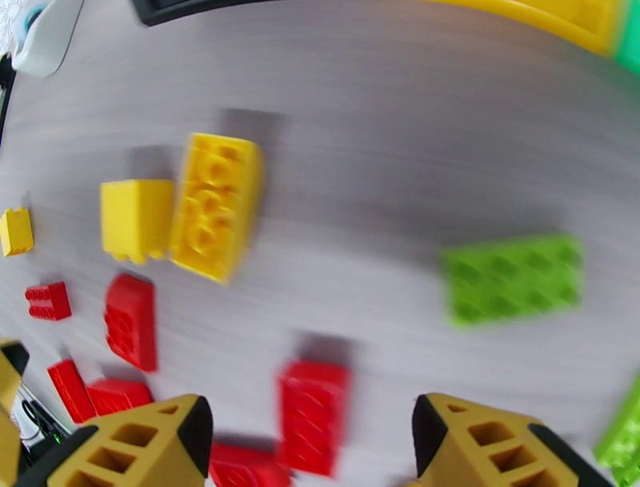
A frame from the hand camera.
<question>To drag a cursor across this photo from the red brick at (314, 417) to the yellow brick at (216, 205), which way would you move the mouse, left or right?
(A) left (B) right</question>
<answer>(A)</answer>
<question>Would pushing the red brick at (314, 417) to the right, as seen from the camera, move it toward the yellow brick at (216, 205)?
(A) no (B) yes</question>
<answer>(A)</answer>
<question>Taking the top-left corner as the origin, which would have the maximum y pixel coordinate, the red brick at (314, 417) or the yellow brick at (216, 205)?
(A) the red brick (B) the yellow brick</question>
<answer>(A)</answer>
